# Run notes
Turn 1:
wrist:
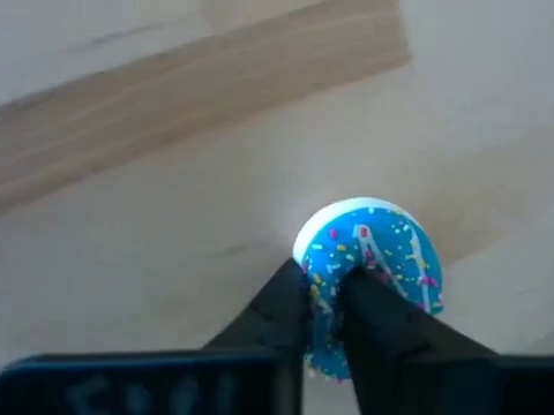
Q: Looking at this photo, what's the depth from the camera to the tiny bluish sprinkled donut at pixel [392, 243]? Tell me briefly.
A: Looks like 10.0 cm.
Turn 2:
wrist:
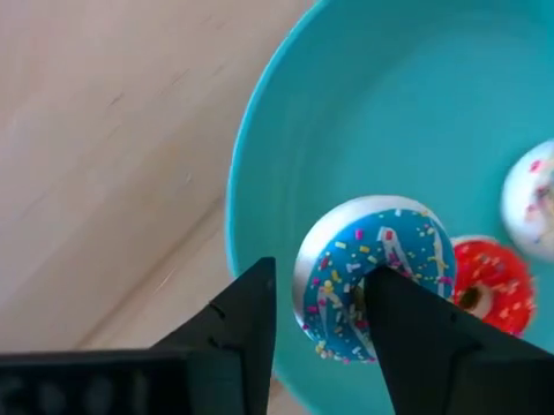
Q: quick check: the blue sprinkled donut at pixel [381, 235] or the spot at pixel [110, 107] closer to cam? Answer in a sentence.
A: It looks like the blue sprinkled donut at pixel [381, 235] is nearer.
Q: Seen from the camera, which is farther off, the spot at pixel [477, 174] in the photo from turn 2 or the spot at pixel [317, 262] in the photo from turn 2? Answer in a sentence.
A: It's the spot at pixel [477, 174] in the photo from turn 2.
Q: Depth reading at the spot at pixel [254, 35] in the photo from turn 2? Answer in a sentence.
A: The spot at pixel [254, 35] in the photo from turn 2 sits about 15.6 cm away.
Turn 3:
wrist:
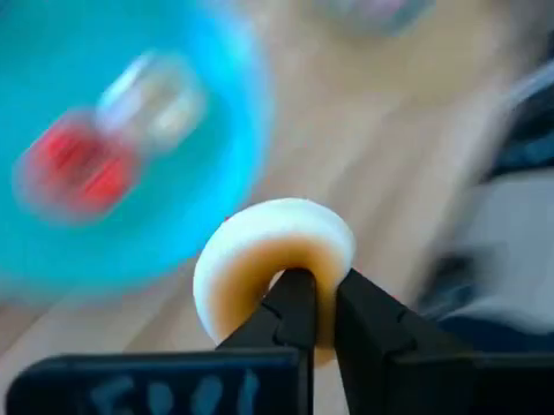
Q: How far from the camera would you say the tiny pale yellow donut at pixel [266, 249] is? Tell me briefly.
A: 9.8 cm, roughly.
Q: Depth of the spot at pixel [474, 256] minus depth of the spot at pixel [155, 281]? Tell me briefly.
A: Close to 19.2 cm.
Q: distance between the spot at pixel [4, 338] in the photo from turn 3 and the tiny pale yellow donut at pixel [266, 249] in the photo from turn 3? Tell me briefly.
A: About 17.5 cm apart.
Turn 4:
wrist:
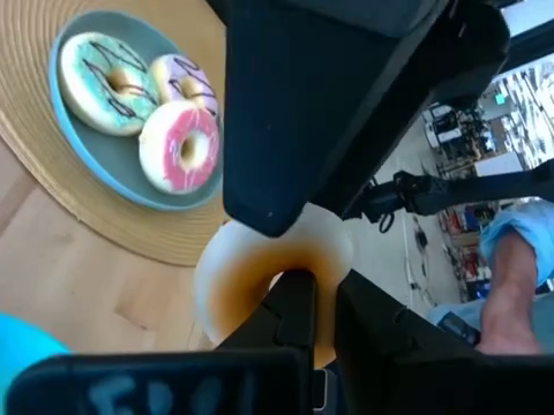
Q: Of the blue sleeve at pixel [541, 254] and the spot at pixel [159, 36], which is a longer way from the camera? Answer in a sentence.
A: That would be the blue sleeve at pixel [541, 254].
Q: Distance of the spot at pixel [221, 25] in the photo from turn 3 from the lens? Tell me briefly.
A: Maybe 24.7 cm.
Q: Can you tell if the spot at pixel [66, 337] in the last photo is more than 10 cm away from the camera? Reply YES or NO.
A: YES
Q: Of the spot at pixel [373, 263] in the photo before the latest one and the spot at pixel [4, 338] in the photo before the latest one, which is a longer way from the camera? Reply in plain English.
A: the spot at pixel [373, 263] in the photo before the latest one
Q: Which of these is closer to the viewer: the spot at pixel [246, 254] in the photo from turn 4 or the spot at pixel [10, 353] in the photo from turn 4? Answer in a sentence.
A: It looks like the spot at pixel [246, 254] in the photo from turn 4 is nearer.
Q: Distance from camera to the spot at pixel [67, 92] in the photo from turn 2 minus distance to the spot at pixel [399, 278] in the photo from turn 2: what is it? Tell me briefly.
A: Roughly 6.2 cm farther from the camera.
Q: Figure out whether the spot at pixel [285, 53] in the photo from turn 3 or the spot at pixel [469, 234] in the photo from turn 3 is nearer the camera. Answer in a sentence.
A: The spot at pixel [285, 53] in the photo from turn 3 is nearer the lens.
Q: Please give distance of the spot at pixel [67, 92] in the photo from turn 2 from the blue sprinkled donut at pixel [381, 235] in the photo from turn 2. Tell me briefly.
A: approx 13.4 cm
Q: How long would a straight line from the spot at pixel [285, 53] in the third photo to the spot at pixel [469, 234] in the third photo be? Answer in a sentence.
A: My estimate is 30.0 cm.
